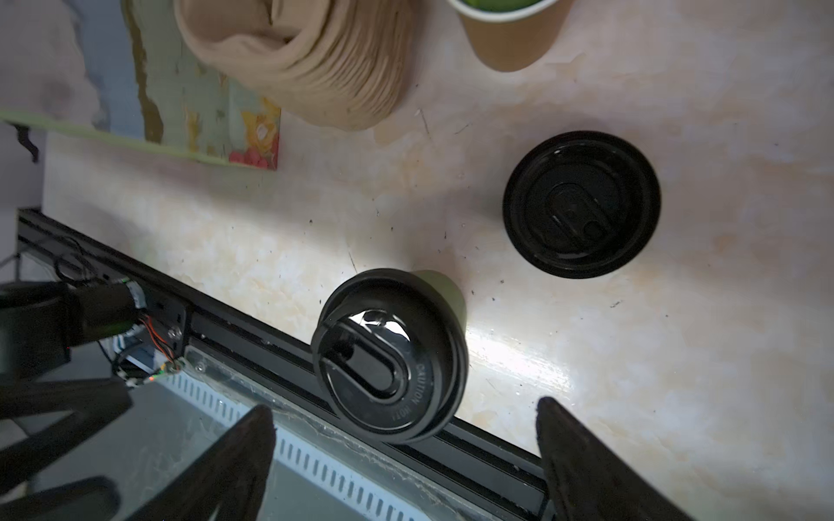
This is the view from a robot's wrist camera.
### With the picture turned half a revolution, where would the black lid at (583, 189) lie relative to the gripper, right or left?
left

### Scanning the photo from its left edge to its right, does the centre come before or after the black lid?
before

